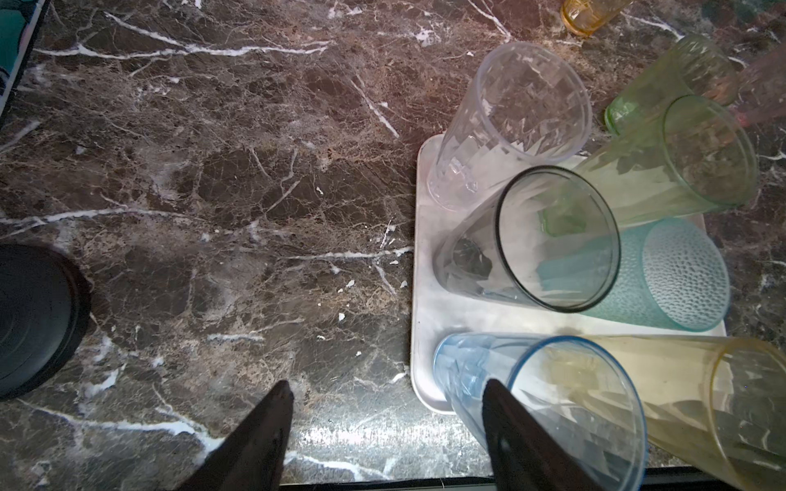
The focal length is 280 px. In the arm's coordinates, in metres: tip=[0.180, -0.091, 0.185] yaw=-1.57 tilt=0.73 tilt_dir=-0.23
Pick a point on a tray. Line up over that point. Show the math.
Tray: pixel (446, 314)
Going straight down, the gripper lands at: (349, 339)
Offset right in the image ~ 0.098 m
Offset up in the image ~ 0.022 m
Image right, in the arm's axes = (cos(yaw), sin(yaw)) = (cos(-1.57), sin(-1.57)) = (0.001, -1.000)
Image up, in the arm's axes = (-sin(yaw), cos(yaw)) = (1.000, 0.001)
Move = offset right * image right + offset up * image up = 0.098 * (0.001, -1.000) + 0.022 * (1.000, 0.001) = (0.022, -0.098) m
Goal = tip + move = (0.180, -0.091) + (0.022, -0.098) = (0.202, -0.189) m
Distance to move = sqrt(0.022**2 + (-0.098)**2) = 0.100 m
Lined up before the move (within 0.02 m)? 0.100 >= 0.02, so no
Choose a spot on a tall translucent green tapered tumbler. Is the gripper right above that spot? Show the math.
Tall translucent green tapered tumbler: pixel (669, 174)
Going straight down, the gripper lands at: (349, 339)
Offset right in the image ~ 0.210 m
Offset up in the image ~ 0.112 m
Image right, in the arm's axes = (cos(yaw), sin(yaw)) = (cos(-1.57), sin(-1.57)) = (0.001, -1.000)
Image up, in the arm's axes = (-sin(yaw), cos(yaw)) = (1.000, 0.001)
Move = offset right * image right + offset up * image up = 0.210 * (0.001, -1.000) + 0.112 * (1.000, 0.001) = (0.112, -0.210) m
Goal = tip + move = (0.180, -0.091) + (0.112, -0.210) = (0.292, -0.301) m
Distance to move = sqrt(0.112**2 + (-0.210)**2) = 0.238 m
Lined up (within 0.02 m)? 0.238 >= 0.02, so no
